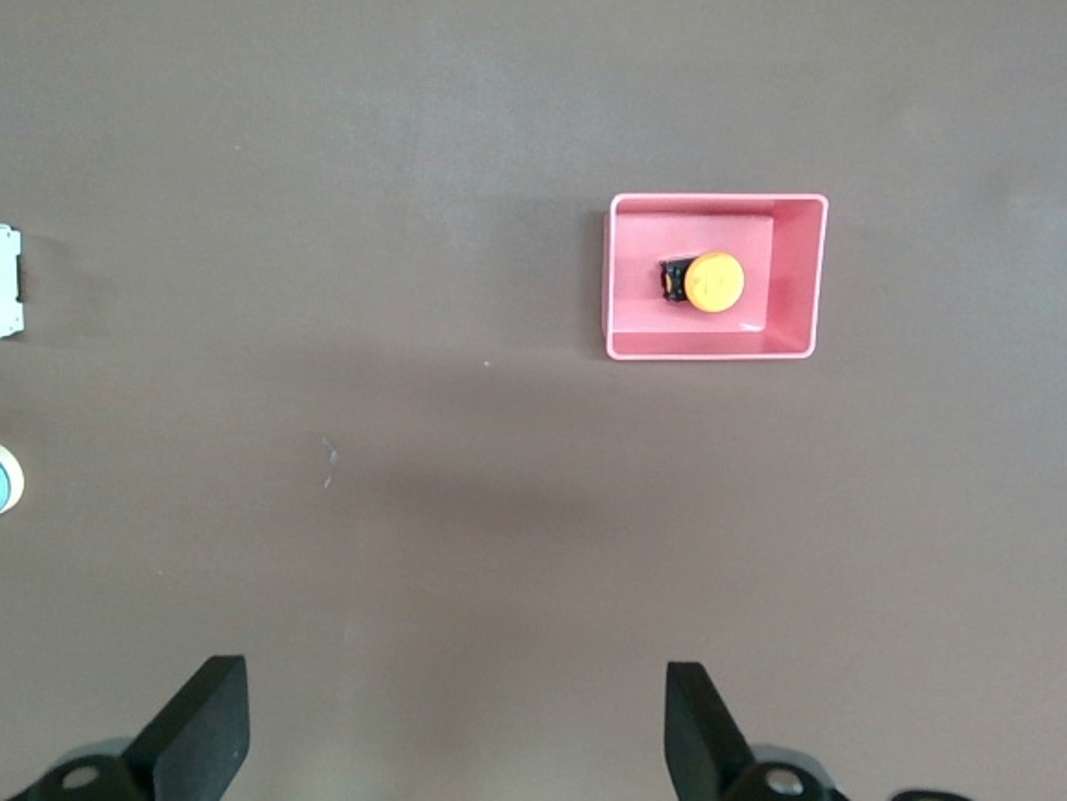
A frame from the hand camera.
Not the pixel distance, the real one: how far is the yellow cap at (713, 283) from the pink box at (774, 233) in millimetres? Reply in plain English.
Best guess: 111 millimetres.

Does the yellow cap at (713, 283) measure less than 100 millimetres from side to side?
Yes

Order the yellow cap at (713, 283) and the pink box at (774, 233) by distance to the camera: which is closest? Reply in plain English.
It looks like the yellow cap is nearer.

